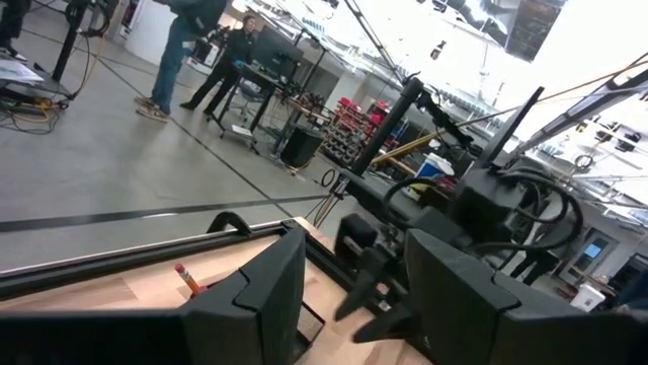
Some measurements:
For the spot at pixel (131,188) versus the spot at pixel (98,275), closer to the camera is the spot at pixel (98,275).
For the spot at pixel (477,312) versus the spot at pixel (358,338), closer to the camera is the spot at pixel (477,312).
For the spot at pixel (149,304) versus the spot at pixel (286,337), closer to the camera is the spot at pixel (286,337).
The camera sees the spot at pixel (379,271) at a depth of 13.5 in.
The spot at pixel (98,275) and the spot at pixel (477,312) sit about 19.2 in from each other.
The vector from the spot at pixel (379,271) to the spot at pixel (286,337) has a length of 11.0 in.
